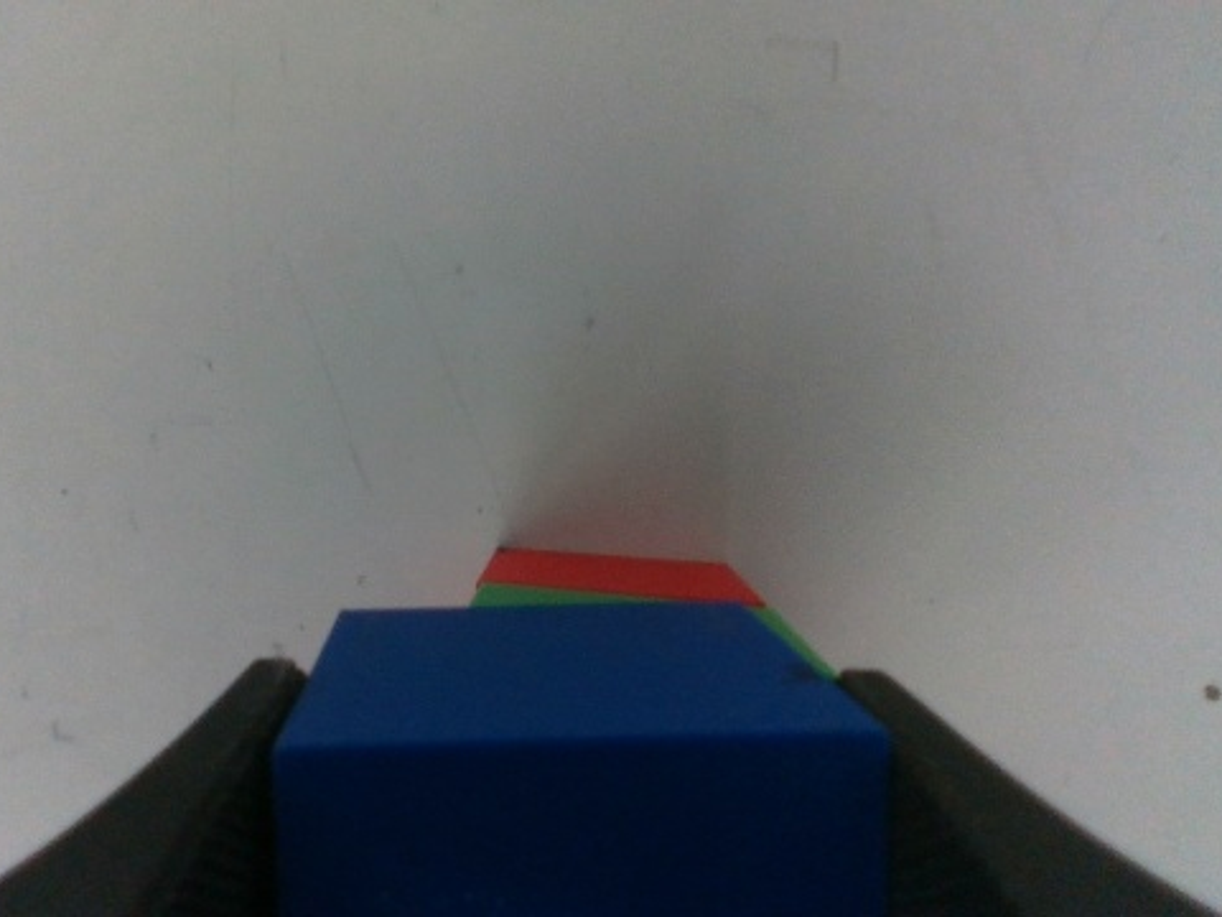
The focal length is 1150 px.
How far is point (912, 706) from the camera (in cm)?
10.8
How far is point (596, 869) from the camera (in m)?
0.102
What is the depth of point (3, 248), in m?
0.245
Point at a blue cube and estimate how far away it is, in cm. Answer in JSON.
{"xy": [594, 760], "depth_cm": 10.4}
